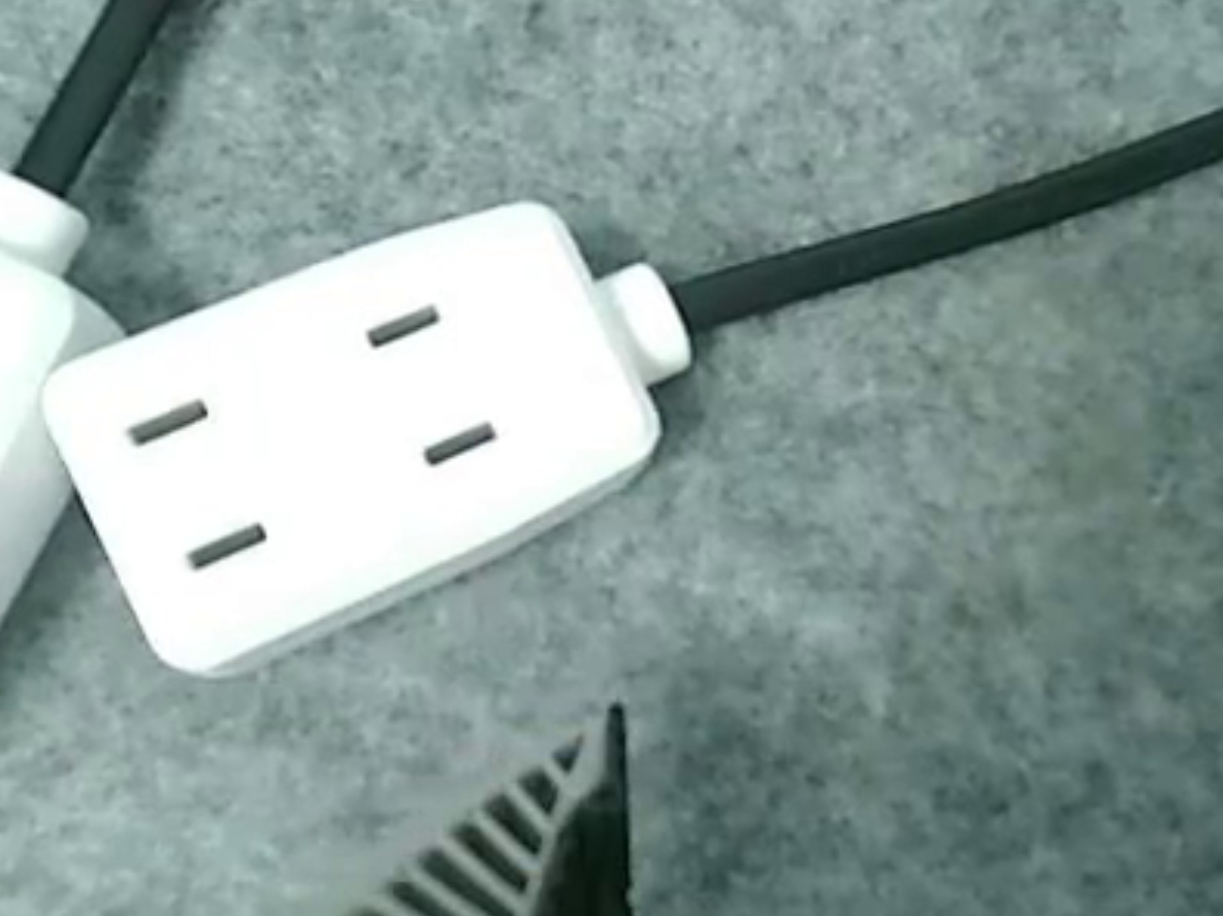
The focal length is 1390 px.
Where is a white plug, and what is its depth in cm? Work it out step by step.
Location: (308, 450)
Endpoints: (103, 540), (668, 287)
Size in the image = √((668 − 103)² + (540 − 287)²) = 619 px
Actual size ≈ 5.7 cm
Distance = focal length × actual size ÷ size in the image = 1390 × 5.7 ÷ 619 = 12.8 cm
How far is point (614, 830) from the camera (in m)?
0.112
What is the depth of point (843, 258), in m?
0.148
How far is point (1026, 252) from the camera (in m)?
0.155
